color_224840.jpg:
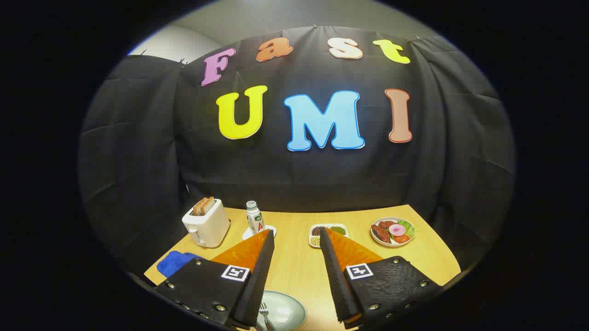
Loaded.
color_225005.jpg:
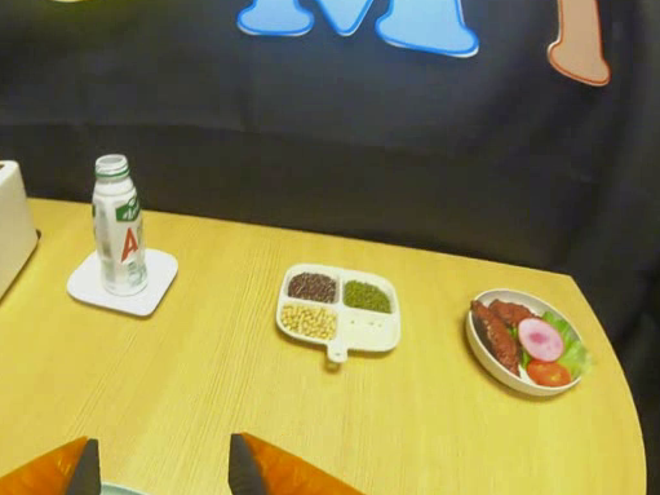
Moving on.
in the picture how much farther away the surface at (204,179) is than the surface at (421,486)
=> The gap is 36.1 cm.
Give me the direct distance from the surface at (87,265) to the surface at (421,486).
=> approx 54.7 cm
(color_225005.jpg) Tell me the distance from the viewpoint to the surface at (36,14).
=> Close to 52.2 cm.
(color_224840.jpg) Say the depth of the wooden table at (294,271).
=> Looks like 39.6 cm.
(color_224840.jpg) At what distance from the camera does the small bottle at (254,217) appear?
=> 53.5 cm or so.
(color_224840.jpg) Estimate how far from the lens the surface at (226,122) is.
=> Close to 73.4 cm.
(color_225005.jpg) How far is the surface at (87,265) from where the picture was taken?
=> Around 53.8 cm.
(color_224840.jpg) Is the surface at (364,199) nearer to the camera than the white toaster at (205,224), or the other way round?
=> That's the white toaster at (205,224).
